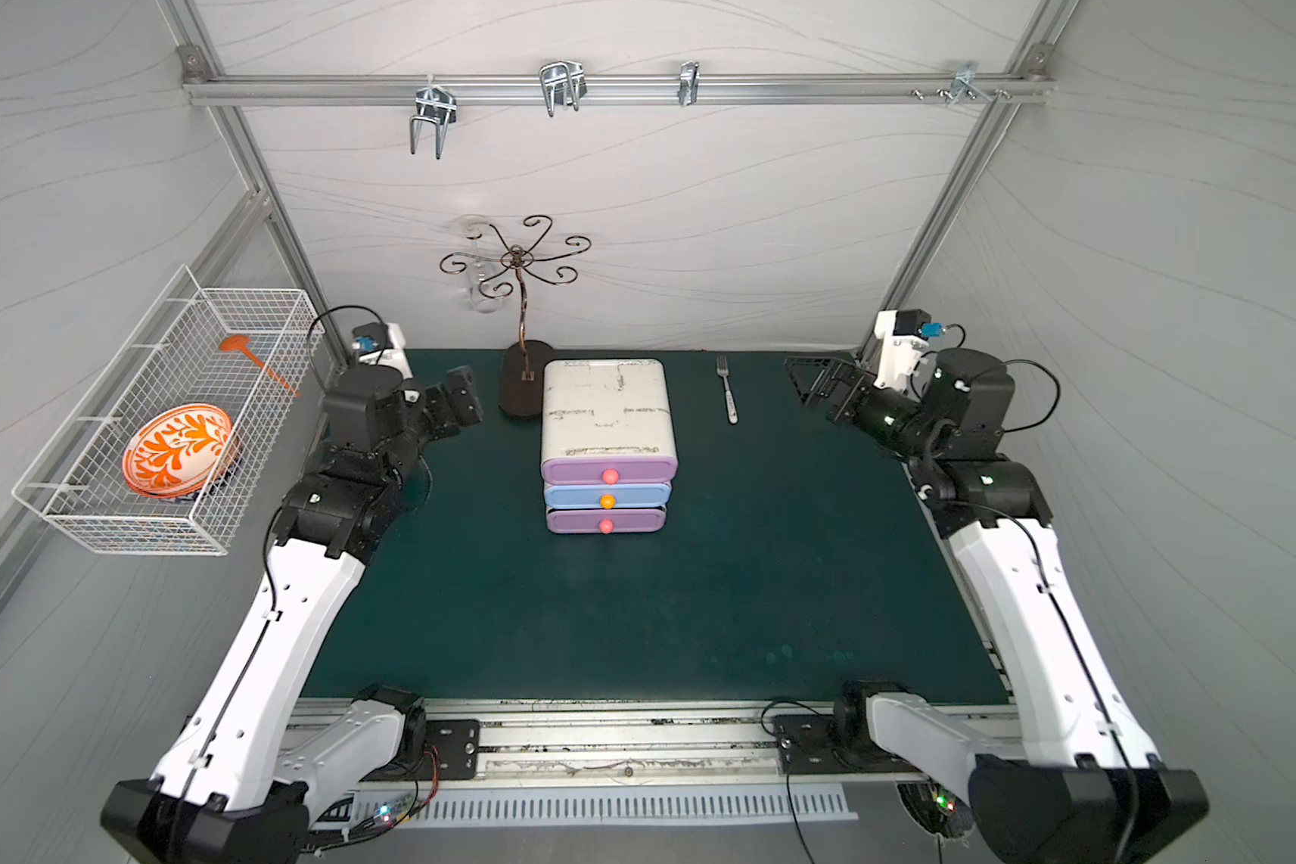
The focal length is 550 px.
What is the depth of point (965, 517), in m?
0.48
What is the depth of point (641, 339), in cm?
123.5
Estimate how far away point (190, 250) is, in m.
0.80
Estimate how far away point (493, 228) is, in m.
0.99
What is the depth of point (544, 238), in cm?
97.5
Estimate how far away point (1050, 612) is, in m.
0.43
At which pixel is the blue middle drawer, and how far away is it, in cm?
(556, 496), 86.5 cm
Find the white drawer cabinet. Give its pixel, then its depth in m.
(608, 407), 0.848 m
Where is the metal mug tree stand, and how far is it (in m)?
(526, 370), 1.150 m
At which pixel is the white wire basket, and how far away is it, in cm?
(167, 440), 64.3 cm
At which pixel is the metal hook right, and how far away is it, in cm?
(963, 82), 78.4 cm
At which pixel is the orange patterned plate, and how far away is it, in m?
(179, 451), 0.649 m
